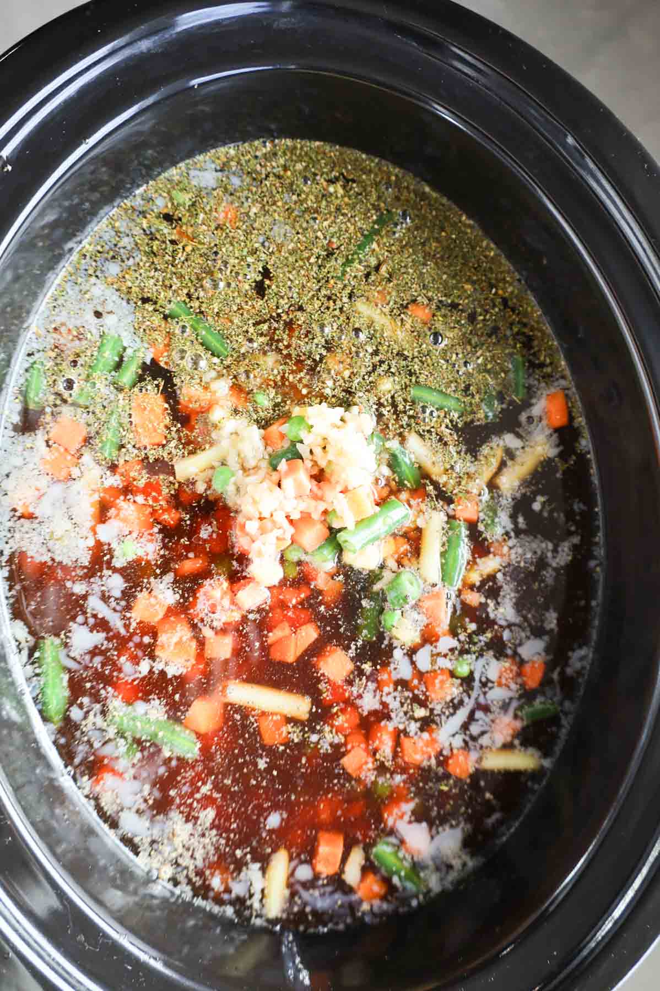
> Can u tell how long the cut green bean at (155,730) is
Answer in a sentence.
Measured along its longest side, the cut green bean at (155,730) is about 3.2 cm.
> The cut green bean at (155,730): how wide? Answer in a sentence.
Width-wise, the cut green bean at (155,730) comes in at 0.8 cm.
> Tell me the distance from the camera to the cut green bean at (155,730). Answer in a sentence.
The estimated depth of the cut green bean at (155,730) from the camera is 34.6 cm.
